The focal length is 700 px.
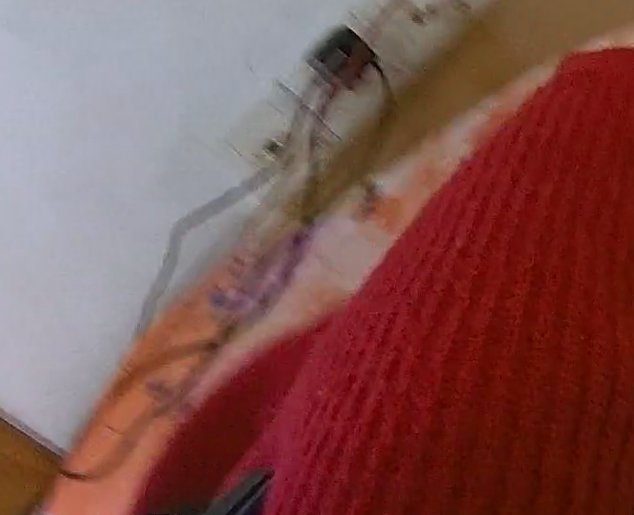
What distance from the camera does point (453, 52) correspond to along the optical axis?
2.139 feet

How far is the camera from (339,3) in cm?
65.0

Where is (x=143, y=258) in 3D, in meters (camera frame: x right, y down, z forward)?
(-0.170, -0.001, 0.681)

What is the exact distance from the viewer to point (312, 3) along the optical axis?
64.5 centimetres

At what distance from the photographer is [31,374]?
685mm

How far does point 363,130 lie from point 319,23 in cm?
11.3

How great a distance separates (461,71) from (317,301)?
0.838ft

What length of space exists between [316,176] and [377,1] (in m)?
0.177

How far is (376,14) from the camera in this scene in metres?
0.626

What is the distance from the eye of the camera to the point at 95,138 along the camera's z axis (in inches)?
25.18

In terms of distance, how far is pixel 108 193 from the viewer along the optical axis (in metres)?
0.656

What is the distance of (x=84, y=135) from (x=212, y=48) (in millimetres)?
143

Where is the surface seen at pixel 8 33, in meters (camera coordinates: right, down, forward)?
(-0.290, -0.208, 0.591)

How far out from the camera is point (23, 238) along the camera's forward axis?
0.647 meters

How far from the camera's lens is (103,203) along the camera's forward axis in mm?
658

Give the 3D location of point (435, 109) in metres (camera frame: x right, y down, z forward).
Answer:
(0.096, -0.124, 0.578)
